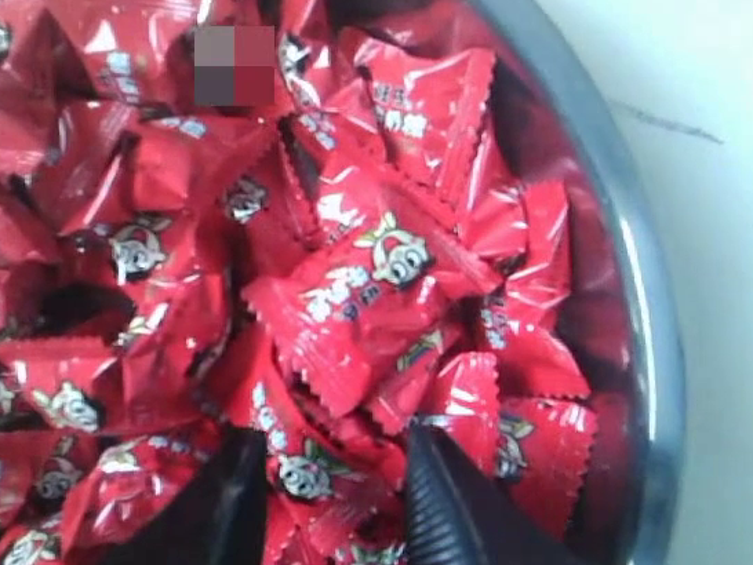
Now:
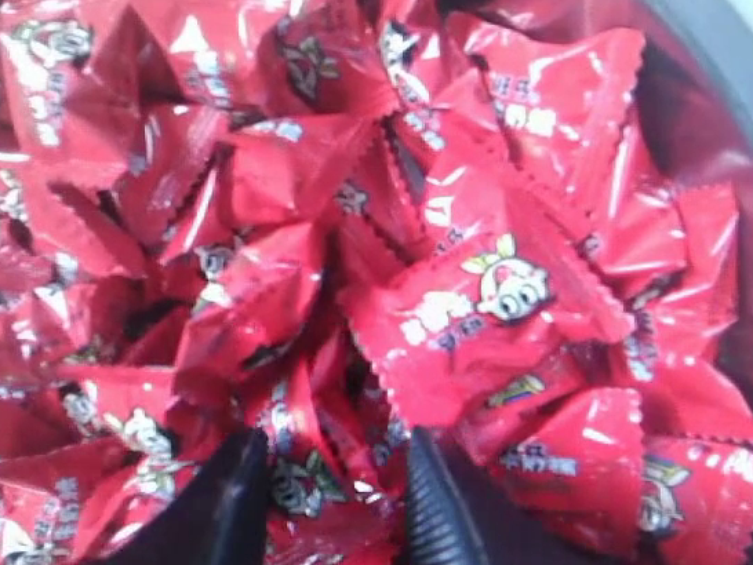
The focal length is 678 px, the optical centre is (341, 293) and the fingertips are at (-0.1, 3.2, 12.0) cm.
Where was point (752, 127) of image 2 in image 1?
[575, 135]
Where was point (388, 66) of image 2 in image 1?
[284, 73]
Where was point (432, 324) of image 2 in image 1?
[335, 297]
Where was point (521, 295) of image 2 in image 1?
[408, 260]
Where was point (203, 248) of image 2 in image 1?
[113, 237]
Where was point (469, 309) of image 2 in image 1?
[366, 278]
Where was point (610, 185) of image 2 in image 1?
[469, 181]
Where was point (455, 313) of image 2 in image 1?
[355, 284]
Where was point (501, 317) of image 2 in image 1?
[393, 282]
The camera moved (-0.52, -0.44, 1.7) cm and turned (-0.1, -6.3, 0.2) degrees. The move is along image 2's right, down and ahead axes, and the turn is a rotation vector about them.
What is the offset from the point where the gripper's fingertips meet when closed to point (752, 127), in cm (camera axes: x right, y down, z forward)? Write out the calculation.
In image 1: (575, 135)
Lens distortion: small
Corrected for the turn = (575, 135) rotated by (0.1, 6.3, -0.2) degrees = (662, 125)
Shift in x = 662 - 752 = -90 px
Pixels from centre = 662 - 341 = 321 px
Depth = (focal length * move right - pixels from centre * move ahead) / shift = (678 * (-0.52) - 321 * 1.7) / (-90) = (-352.56 - 545.7) / (-90) = -898.26 / (-90) = 10.0 cm
Right of the camera = (x - centre x) * depth / focal length = (752 - 341) * 10.0 / 678 = 6.1 cm
Down from the camera = (y - centre y) * depth / focal length = (127 - 293) * 10.0 / 678 = -2.4 cm
Offset = (right, down, depth) - fingertips = (6.1, -2.4, 10.0) - (-0.1, 3.2, 12.0) = (6.2, -5.6, -2.0) cm
Is that point where the fingertips would close? no
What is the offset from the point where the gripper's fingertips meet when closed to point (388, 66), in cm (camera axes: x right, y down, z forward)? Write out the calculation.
In image 1: (284, 73)
Lens distortion: small
Corrected for the turn = (284, 73) rotated by (0.1, 6.3, -0.2) degrees = (358, 72)
Shift in x = 358 - 388 = -30 px
Pixels from centre = 358 - 341 = 17 px
Depth = (focal length * move right - pixels from centre * move ahead) / shift = (678 * (-0.52) - 17 * 1.7) / (-30) = (-352.56 - 28.9) / (-30) = -381.46 / (-30) = 12.7 cm
Right of the camera = (x - centre x) * depth / focal length = (388 - 341) * 12.7 / 678 = 0.9 cm
Down from the camera = (y - centre y) * depth / focal length = (66 - 293) * 12.7 / 678 = -4.3 cm
Offset = (right, down, depth) - fingertips = (0.9, -4.3, 12.7) - (-0.1, 3.2, 12.0) = (1.0, -7.5, 0.7) cm
Is that point where the fingertips would close? no
